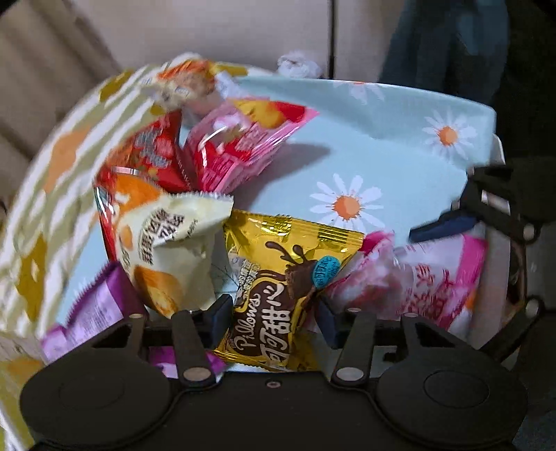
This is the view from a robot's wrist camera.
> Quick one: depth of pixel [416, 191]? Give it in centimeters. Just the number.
19.6
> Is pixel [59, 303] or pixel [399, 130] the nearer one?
pixel [399, 130]
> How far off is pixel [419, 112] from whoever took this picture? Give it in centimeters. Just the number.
18.8
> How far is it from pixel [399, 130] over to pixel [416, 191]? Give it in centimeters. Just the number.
6.3
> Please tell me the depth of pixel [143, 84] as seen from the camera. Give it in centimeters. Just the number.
21.5
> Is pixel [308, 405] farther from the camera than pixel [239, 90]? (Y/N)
N
